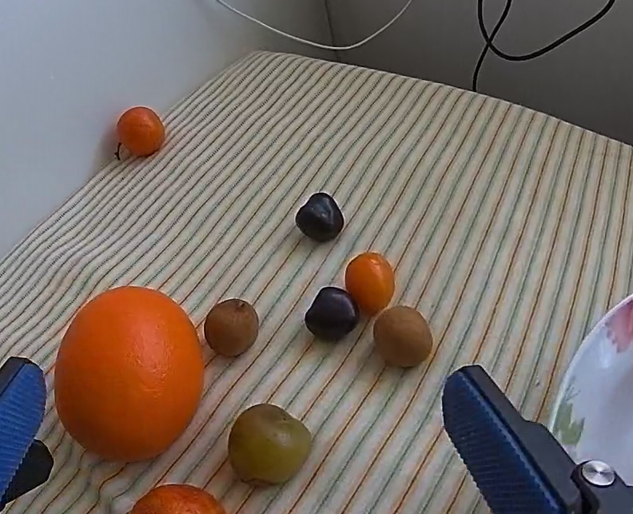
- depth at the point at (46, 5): 25.9 centimetres.
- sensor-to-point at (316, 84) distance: 37.1 centimetres.
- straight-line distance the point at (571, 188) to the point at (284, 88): 23.0 centimetres.
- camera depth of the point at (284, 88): 37.6 centimetres.
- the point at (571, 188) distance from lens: 26.7 centimetres.
